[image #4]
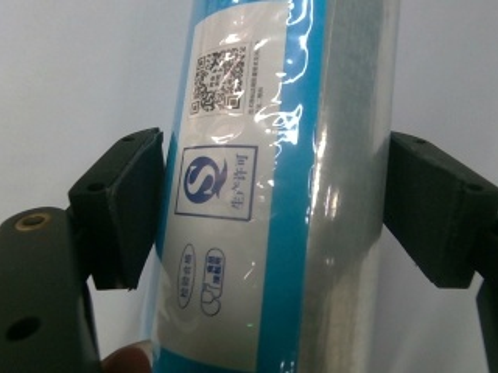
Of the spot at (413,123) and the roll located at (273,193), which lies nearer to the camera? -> The roll located at (273,193) is closest.
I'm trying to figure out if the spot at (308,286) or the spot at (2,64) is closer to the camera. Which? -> The nearer one is the spot at (308,286).
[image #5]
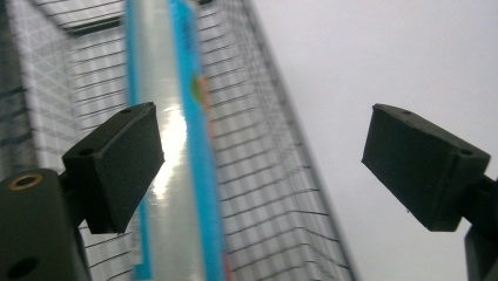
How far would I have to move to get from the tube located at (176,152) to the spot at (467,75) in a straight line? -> My estimate is 274 mm.
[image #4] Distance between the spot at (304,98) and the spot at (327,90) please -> Best guess: 5 mm.
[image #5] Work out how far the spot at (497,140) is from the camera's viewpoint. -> I'd say 226 mm.
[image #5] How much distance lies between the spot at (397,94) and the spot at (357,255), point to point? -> Straight line: 146 mm.
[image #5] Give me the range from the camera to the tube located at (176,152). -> Roughly 144 mm from the viewpoint.
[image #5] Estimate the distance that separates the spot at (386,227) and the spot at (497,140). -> Close to 134 mm.
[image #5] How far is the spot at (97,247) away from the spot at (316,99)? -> I get 209 mm.
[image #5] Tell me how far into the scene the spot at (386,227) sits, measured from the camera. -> 202 mm.
